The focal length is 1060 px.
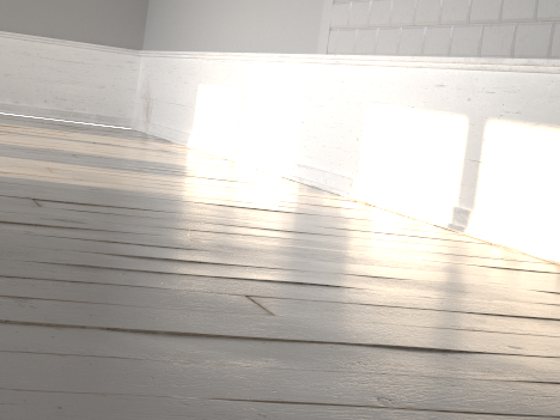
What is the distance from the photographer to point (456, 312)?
2.14 meters

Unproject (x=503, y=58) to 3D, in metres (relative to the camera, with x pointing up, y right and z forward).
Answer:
(0.50, 0.73, 3.56)

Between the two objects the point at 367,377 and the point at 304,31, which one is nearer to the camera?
the point at 367,377

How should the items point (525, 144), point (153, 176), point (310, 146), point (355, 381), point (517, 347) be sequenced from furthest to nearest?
point (310, 146)
point (153, 176)
point (525, 144)
point (517, 347)
point (355, 381)

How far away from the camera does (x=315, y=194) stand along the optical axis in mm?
4388

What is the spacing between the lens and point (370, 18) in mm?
4440

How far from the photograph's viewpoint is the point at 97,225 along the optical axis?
8.44 ft

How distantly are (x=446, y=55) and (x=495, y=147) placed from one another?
0.46 meters

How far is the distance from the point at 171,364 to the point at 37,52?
259 inches

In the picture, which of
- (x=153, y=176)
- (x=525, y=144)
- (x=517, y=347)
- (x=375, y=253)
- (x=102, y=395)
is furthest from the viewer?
(x=153, y=176)

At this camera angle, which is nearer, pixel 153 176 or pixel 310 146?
pixel 153 176

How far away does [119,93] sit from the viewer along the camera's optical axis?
7.92 metres

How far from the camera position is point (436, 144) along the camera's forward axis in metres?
3.94

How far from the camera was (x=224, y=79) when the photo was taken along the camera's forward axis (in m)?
6.14

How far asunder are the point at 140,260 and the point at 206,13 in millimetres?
4581

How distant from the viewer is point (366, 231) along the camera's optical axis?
331cm

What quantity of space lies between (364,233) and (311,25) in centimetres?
206

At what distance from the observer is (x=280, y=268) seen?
235 cm

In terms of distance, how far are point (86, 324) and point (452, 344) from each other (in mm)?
631

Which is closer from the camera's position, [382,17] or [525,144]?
[525,144]

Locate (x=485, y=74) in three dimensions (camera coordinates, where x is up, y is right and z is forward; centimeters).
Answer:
(46, 69, 368)

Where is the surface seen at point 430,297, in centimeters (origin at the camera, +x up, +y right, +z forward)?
(-18, 31, 227)

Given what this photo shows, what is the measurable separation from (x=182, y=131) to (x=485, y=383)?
533 cm
